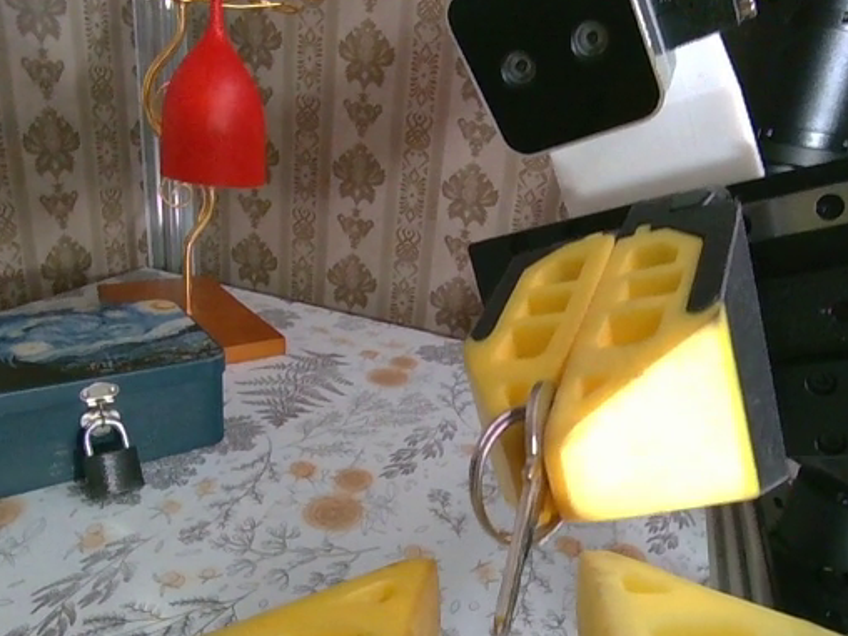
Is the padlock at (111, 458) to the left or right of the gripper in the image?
left
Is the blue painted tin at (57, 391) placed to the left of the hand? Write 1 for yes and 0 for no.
1
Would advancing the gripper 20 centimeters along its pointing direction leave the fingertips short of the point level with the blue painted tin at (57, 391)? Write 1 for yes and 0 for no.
1
